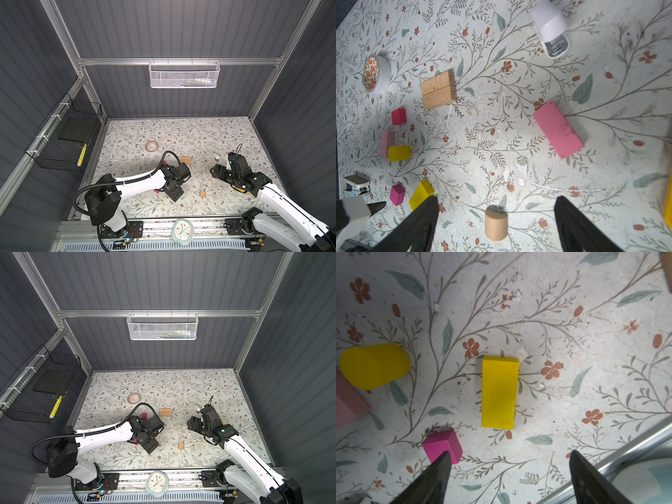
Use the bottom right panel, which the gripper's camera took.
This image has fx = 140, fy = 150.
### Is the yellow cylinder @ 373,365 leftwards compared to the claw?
Yes.

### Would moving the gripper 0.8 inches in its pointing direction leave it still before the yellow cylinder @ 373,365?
Yes.

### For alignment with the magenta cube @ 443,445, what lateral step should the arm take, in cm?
Left by 6.5 centimetres.

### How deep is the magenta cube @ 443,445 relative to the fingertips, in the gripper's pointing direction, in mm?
38 millimetres.

